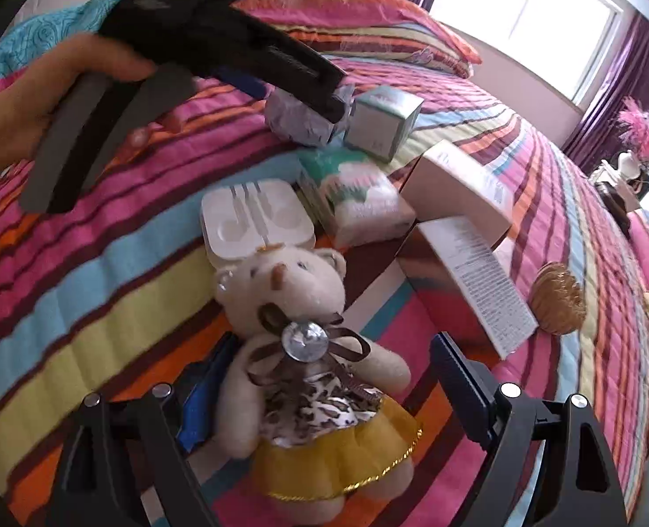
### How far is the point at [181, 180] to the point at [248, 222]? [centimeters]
7.3 centimeters.

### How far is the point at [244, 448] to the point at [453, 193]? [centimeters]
17.9 centimeters.

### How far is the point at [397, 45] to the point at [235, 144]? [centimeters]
64.8 centimeters.

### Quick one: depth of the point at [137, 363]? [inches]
3.8 inches.

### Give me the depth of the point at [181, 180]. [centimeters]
16.5 centimeters.

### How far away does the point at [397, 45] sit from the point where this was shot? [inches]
21.1 inches.

